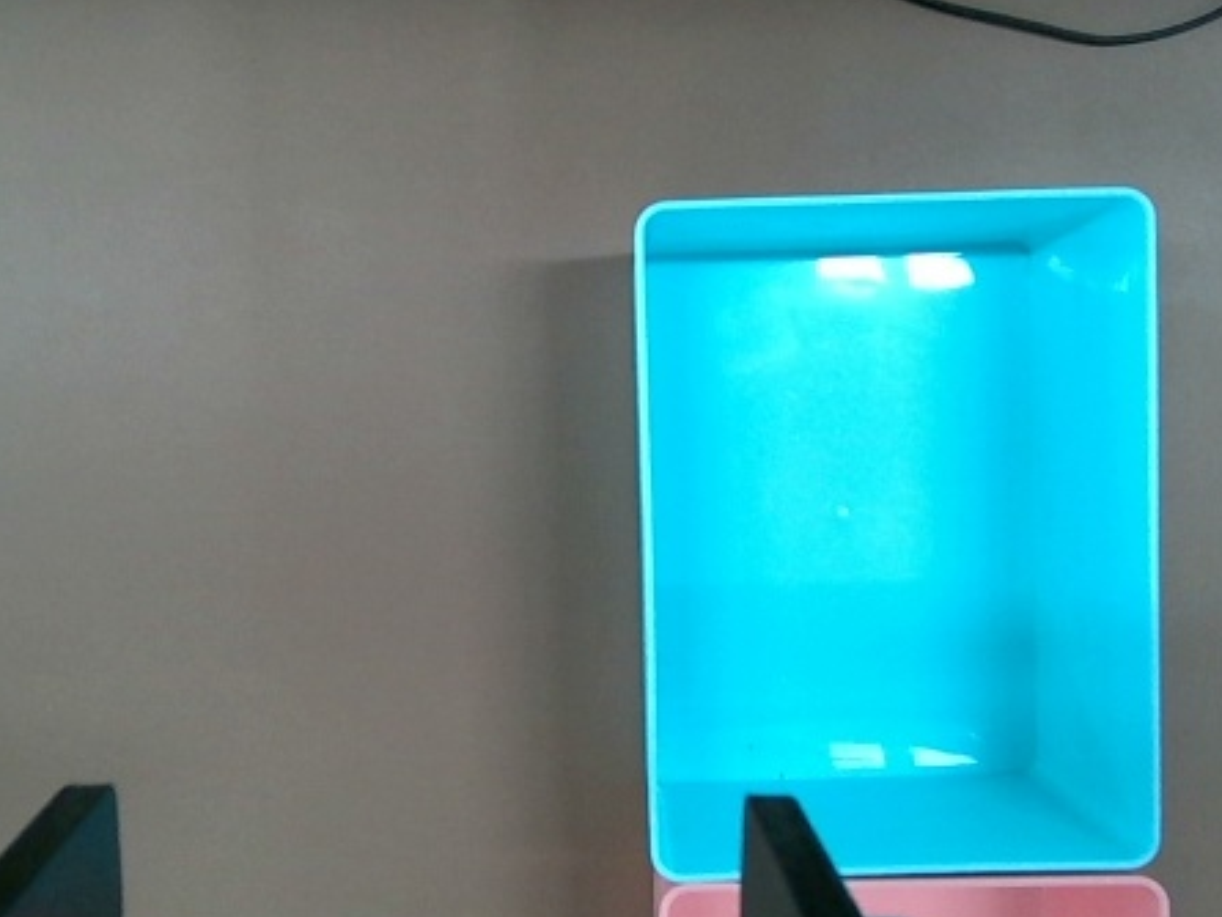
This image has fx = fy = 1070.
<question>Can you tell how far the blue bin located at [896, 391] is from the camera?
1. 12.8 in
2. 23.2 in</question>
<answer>2</answer>
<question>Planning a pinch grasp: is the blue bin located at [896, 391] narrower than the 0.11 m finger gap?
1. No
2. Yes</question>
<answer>1</answer>
